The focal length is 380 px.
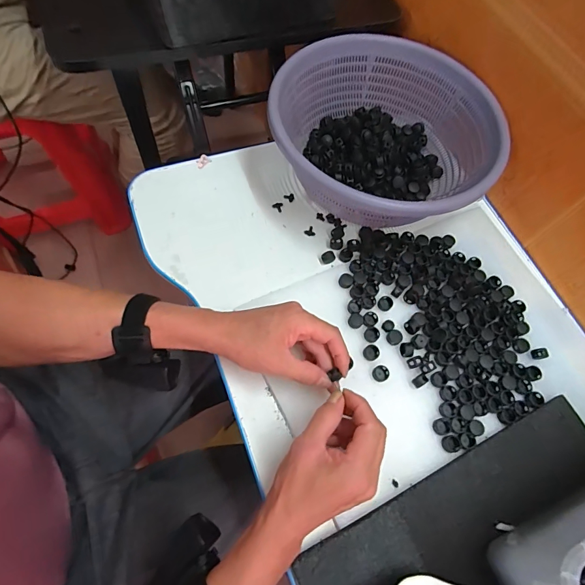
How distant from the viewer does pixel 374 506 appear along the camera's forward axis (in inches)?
14.49

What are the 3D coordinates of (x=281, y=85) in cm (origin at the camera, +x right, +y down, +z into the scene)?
(-1.4, -26.0, 47.7)

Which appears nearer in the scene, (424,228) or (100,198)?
(424,228)

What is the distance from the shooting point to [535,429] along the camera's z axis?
403 millimetres

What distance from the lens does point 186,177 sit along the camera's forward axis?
1.751 ft

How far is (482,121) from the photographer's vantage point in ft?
1.606

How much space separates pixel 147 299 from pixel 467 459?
0.368 meters

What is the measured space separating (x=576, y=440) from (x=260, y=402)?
33.9cm

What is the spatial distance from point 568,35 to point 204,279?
0.490m

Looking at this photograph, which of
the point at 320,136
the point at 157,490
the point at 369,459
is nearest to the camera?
the point at 369,459

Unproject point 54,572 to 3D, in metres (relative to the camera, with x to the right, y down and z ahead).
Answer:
(-0.235, 0.276, 0.373)

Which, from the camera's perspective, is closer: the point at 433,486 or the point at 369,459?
the point at 369,459

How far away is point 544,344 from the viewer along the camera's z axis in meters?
0.450

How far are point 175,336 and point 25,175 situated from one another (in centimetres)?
128.5

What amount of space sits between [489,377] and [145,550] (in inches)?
17.18

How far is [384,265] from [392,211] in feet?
0.297

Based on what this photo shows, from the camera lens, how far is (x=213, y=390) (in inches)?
24.39

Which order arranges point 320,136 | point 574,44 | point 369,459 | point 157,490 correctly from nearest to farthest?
point 369,459 < point 574,44 < point 157,490 < point 320,136

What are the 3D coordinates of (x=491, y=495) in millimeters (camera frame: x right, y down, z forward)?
(198, 201, 376)

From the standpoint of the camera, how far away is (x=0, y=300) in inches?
12.85

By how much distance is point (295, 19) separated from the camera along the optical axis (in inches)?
20.78

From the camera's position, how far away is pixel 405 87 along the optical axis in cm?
56.3

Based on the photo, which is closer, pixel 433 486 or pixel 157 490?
pixel 433 486
